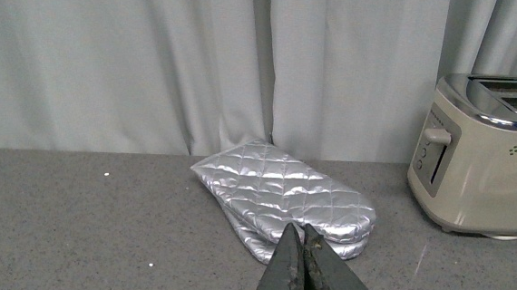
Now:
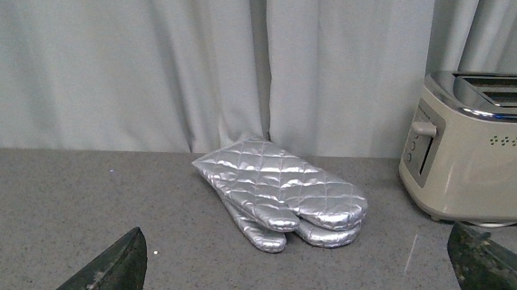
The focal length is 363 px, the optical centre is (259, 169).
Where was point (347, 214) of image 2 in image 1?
[355, 226]
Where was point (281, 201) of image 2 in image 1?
[284, 210]
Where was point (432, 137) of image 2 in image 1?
[445, 145]
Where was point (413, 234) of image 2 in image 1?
[423, 246]
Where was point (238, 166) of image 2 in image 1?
[239, 171]
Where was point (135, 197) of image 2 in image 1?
[131, 203]
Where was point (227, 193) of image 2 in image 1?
[227, 201]
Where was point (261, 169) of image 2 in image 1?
[263, 174]
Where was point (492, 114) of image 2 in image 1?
[511, 122]
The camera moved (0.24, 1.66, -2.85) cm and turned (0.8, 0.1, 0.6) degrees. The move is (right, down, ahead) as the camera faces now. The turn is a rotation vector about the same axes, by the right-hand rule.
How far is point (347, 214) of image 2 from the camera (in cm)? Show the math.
Same point in image 1: (355, 226)
Lens distortion: small
With the camera's turn undone = (355, 226) rotated by (-0.8, -0.1, -0.6) degrees = (355, 230)
Parallax in y = 230 − 214 = 16 px
Pixels from centre = 230 − 169 = 61 px
Depth = (focal length × move down − pixels from centre × move ahead) / parallax = (363 × 1.66 − 61 × (-2.85)) / 16 = (602.58 − (-173.85)) / 16 = 776.43 / 16 = 48.5 cm
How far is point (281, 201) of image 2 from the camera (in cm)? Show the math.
Same point in image 1: (284, 210)
Lens distortion: small
With the camera's turn undone = (284, 210) rotated by (-0.8, -0.1, -0.6) degrees = (284, 215)
Parallax in y = 215 − 201 = 14 px
Pixels from centre = 215 − 169 = 46 px
Depth = (focal length × move down − pixels from centre × move ahead) / parallax = (363 × 1.66 − 46 × (-2.85)) / 14 = (602.58 − (-131.1)) / 14 = 733.68 / 14 = 52.4 cm
